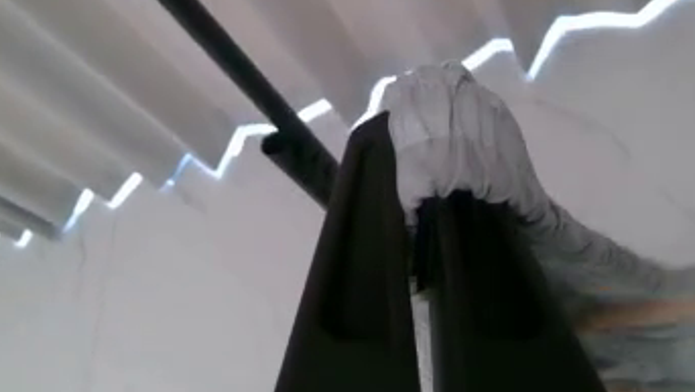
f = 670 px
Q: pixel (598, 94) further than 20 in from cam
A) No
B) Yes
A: B
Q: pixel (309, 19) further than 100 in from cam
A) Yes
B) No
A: B
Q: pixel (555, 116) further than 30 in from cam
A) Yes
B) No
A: A
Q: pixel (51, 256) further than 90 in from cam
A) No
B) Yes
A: A
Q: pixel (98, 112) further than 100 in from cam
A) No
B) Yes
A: A
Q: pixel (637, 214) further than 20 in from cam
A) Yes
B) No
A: A
